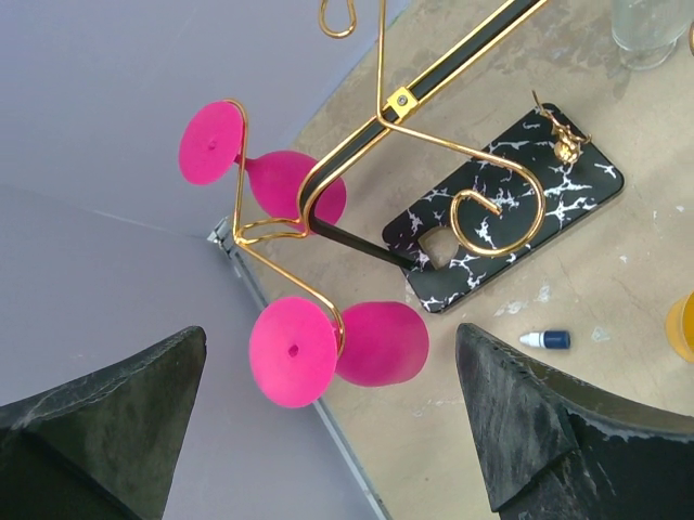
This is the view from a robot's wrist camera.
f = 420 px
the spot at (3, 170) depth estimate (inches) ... 20.6
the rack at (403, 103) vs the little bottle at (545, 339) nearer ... rack
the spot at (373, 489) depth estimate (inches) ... 21.9
